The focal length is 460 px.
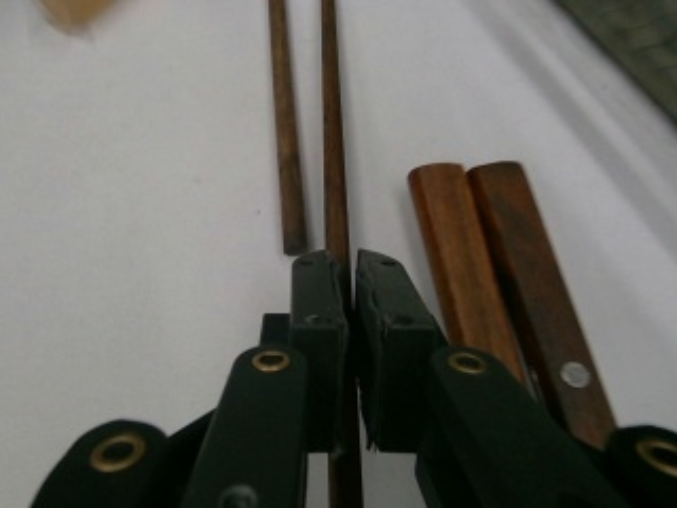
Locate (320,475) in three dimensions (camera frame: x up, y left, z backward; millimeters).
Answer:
(-42, 4, -87)

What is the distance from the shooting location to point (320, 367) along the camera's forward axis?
0.07 meters

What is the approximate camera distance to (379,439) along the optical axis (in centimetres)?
7.7

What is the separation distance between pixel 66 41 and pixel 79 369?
0.12 metres

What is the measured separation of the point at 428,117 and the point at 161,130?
0.09 m

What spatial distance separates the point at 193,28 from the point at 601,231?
15.3 cm

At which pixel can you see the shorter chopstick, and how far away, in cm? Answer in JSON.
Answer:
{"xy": [286, 128], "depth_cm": 14.6}

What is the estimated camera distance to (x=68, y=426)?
0.10 meters

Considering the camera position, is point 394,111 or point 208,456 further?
point 394,111

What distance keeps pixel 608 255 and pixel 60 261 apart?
154mm

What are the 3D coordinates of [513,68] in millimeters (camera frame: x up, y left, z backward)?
(64, -60, -164)

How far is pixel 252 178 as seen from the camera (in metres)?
0.14

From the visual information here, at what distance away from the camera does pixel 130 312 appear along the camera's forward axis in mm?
118

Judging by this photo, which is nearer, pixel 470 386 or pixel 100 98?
pixel 470 386

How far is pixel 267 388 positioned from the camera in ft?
0.20

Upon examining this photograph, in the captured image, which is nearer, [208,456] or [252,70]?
[208,456]

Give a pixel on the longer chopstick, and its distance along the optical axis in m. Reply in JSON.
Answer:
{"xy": [333, 128], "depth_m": 0.148}

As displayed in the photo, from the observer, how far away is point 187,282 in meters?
0.12

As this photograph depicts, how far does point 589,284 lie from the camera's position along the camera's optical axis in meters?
0.13
